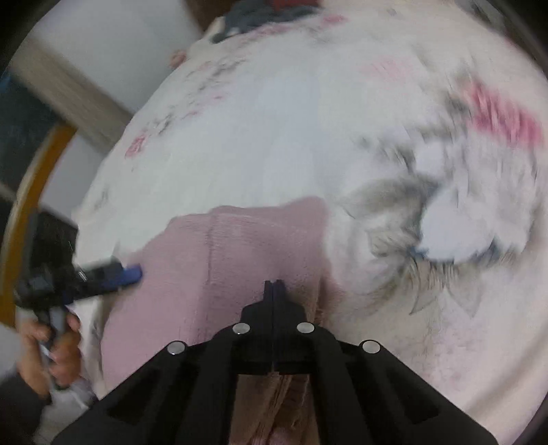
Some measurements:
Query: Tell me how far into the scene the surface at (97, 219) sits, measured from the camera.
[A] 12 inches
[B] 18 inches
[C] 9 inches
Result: [B] 18 inches
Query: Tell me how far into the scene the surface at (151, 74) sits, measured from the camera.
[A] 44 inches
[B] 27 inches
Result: [A] 44 inches
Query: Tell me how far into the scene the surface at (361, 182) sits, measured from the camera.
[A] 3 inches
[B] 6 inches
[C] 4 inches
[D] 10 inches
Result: [B] 6 inches
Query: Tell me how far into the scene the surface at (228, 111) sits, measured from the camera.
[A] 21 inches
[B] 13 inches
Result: [B] 13 inches
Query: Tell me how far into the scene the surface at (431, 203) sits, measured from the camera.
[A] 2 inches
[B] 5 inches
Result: [B] 5 inches
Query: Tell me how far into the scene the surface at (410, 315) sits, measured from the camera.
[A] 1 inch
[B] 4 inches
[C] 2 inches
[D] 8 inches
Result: [B] 4 inches
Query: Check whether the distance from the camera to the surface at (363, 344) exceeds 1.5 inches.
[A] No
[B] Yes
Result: [B] Yes
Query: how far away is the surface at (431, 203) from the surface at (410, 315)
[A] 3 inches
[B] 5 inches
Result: [A] 3 inches
